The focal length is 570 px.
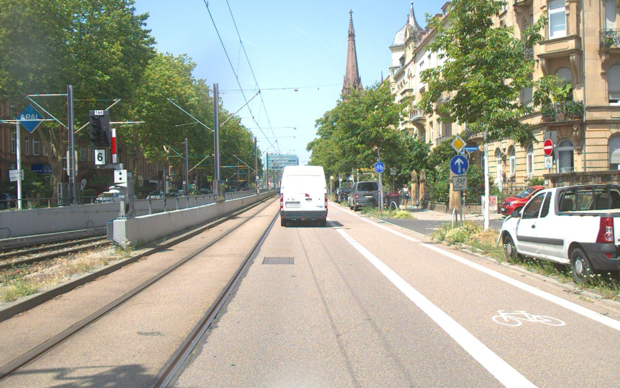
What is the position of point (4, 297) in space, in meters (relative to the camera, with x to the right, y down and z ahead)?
(-4.03, 1.30, 7.57)

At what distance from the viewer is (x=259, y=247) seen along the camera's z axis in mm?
15686

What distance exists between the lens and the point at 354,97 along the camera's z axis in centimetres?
3568

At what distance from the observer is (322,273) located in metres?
10.7

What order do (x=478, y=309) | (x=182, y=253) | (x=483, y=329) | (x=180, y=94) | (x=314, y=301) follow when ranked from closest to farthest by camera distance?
1. (x=483, y=329)
2. (x=478, y=309)
3. (x=314, y=301)
4. (x=182, y=253)
5. (x=180, y=94)

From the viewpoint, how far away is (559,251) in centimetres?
1005

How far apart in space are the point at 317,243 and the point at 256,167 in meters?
49.8

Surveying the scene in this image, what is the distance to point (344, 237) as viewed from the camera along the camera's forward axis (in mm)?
19027

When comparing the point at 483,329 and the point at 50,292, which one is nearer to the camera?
the point at 483,329

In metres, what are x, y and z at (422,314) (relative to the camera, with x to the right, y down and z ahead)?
(1.41, 1.43, 7.16)

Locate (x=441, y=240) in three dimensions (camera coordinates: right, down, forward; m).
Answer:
(3.99, 1.35, 17.29)

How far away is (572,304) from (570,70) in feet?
91.3

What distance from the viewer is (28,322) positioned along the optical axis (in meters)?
6.73

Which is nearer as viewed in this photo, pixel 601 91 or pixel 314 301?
pixel 314 301

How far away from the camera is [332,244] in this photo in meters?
16.4

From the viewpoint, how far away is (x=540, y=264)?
36.4 ft

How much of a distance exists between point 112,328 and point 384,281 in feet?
15.7

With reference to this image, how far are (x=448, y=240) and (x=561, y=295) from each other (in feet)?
27.3

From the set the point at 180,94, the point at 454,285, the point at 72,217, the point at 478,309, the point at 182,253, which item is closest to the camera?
the point at 478,309

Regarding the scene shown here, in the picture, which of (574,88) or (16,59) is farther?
(16,59)

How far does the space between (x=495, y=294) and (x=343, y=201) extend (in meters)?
43.7

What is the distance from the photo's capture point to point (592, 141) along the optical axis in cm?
3141

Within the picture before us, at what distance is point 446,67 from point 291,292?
969cm
